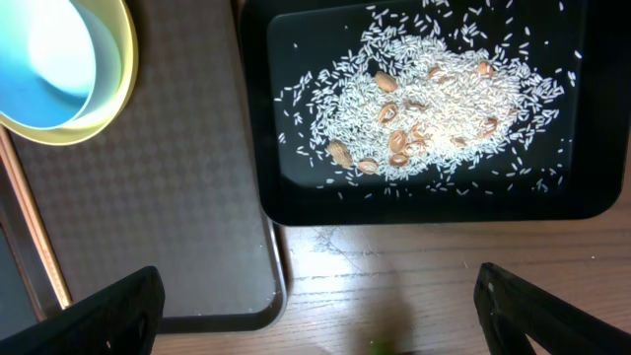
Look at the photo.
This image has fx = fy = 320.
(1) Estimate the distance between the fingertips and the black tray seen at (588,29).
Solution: Close to 29.3 centimeters.
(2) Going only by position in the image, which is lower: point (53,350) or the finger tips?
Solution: Point (53,350) is lower in the image.
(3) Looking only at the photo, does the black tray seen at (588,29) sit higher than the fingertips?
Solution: Yes.
